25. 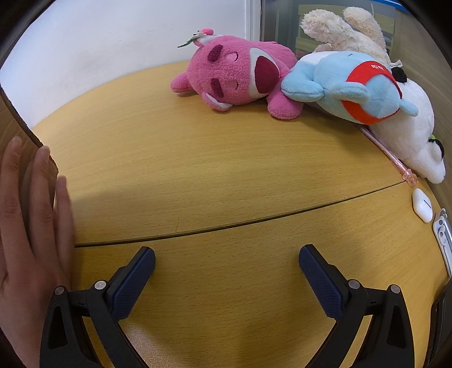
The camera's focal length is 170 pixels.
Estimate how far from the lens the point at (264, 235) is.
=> roughly 11.4 cm
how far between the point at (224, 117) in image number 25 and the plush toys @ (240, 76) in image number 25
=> roughly 5.9 cm
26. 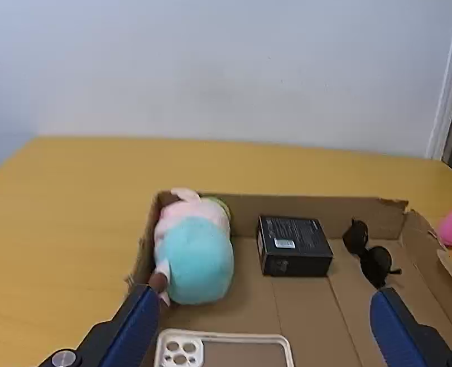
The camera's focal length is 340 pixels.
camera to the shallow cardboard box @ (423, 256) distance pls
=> roughly 47.7 cm
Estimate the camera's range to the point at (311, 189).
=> roughly 72.5 cm
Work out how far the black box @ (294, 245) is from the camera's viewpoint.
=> roughly 46.3 cm
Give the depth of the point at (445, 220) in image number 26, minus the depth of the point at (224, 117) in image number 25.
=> 36.2 cm
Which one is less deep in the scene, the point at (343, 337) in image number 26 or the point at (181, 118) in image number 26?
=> the point at (343, 337) in image number 26
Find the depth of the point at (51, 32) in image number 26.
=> roughly 76.5 cm
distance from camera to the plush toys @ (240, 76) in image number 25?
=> roughly 17.2 cm
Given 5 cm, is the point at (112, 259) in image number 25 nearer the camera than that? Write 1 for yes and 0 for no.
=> 0
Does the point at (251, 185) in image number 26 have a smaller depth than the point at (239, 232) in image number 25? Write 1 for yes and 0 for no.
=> 0
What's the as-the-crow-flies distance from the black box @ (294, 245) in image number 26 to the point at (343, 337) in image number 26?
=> roughly 14.6 cm
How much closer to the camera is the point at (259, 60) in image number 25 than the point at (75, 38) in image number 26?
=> 61.6 cm
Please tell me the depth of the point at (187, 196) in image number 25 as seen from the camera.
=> roughly 13.6 cm
